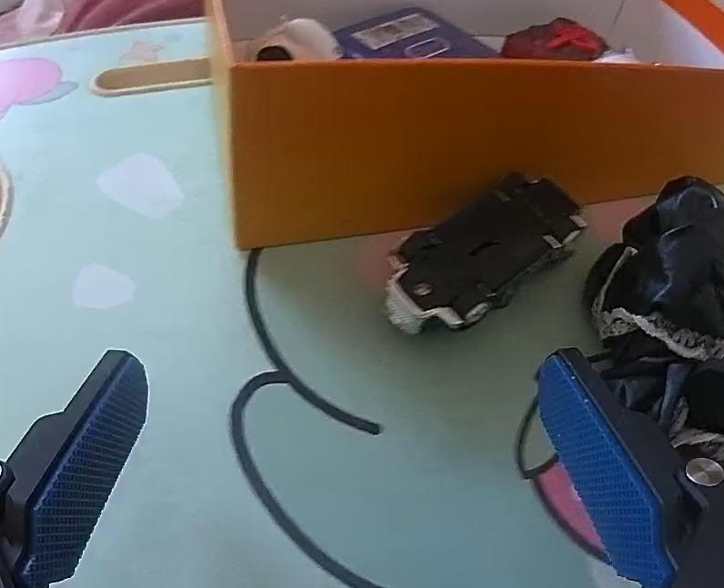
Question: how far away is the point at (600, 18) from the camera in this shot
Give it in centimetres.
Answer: 26.9 cm

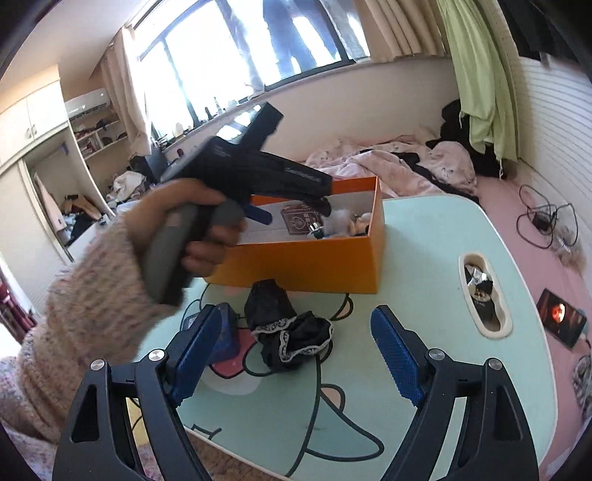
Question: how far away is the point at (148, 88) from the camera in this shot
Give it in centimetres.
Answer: 143.1 cm

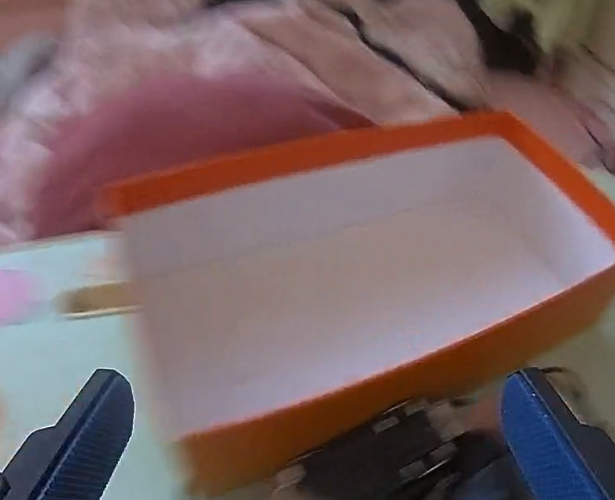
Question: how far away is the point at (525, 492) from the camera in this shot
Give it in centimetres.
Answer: 15.6 cm

